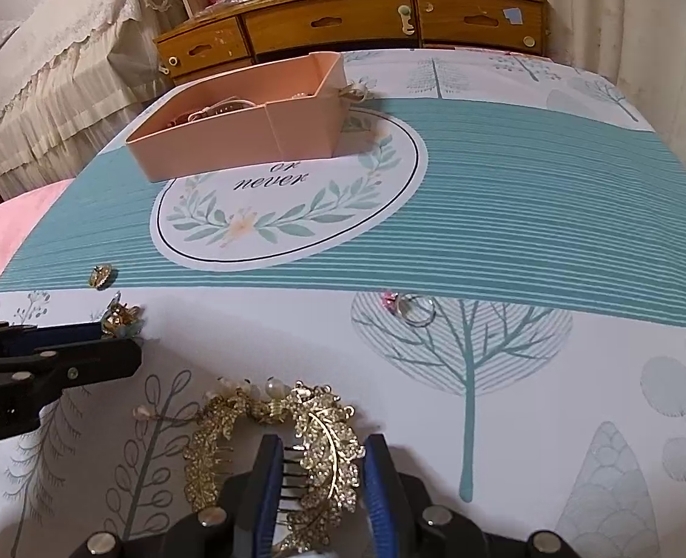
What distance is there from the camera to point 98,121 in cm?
113.3

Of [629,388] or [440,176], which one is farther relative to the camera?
[440,176]

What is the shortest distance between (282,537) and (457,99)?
0.344m

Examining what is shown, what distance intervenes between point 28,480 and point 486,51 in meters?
0.629

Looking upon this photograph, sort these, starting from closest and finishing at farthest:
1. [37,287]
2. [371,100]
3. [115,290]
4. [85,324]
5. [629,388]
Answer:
[629,388], [85,324], [115,290], [37,287], [371,100]

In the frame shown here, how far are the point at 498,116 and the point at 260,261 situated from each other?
230 mm

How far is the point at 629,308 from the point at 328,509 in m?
0.163

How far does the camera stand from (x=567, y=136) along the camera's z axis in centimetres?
24.5

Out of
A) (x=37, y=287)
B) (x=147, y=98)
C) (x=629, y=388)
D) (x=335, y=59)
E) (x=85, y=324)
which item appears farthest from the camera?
(x=147, y=98)

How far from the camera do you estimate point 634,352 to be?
0.416ft

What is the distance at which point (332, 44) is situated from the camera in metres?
0.931

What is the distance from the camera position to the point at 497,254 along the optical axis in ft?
0.569

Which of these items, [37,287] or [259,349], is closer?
[259,349]

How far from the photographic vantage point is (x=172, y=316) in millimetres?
182

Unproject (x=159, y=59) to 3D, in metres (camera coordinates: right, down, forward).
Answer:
(-0.611, -0.812, 1.028)

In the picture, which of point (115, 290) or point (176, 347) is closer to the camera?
point (176, 347)

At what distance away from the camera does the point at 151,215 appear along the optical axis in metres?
0.255

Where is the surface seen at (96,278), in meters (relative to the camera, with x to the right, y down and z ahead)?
(-0.166, -0.008, 0.213)

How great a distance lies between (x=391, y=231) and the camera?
0.194 metres

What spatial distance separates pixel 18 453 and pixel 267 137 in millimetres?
266

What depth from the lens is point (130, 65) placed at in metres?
1.008

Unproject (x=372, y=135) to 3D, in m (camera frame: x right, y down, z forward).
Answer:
(0.023, -0.110, 0.268)

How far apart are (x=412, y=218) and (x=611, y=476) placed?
0.157m
